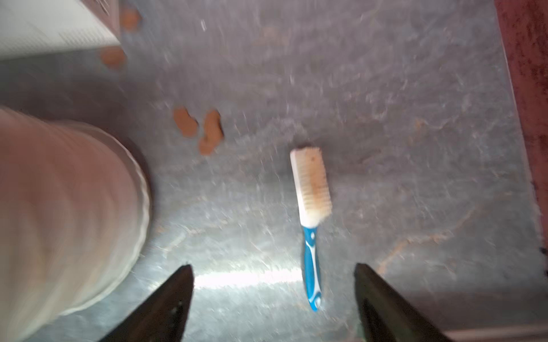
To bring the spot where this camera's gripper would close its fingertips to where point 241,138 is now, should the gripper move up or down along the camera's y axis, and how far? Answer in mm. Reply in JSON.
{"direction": "up", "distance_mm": 91}

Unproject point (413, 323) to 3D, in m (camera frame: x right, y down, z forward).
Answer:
(0.046, 0.046, 0.062)

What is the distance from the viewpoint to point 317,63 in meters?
0.284

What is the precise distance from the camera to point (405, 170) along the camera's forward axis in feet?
0.886

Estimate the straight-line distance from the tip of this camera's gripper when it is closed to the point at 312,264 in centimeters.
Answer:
17.6

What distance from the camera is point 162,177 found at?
0.264 metres

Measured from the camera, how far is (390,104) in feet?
0.917

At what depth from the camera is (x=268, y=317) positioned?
0.814ft

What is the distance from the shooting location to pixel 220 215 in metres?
0.260

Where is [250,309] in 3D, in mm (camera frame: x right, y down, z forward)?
(-26, 170, 249)

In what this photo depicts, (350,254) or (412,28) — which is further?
(412,28)

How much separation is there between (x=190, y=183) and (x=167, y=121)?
90 millimetres

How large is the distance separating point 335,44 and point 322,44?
0.065ft

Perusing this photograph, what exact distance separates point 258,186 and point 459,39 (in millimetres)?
368

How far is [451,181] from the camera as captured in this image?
0.882 feet

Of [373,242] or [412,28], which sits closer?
[373,242]

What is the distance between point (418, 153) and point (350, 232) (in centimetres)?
14.4

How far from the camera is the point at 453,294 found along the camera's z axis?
254 millimetres

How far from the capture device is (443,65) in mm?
286

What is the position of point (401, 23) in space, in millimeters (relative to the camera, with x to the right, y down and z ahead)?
(199, -207, 292)

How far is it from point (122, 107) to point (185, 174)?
0.130m

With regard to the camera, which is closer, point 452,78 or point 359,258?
point 359,258

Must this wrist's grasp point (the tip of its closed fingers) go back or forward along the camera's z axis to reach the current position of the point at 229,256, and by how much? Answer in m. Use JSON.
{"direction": "forward", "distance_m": 0.160}

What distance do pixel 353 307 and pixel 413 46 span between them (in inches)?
14.15

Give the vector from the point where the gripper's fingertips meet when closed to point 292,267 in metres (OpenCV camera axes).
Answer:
(0.028, 0.071, 0.159)
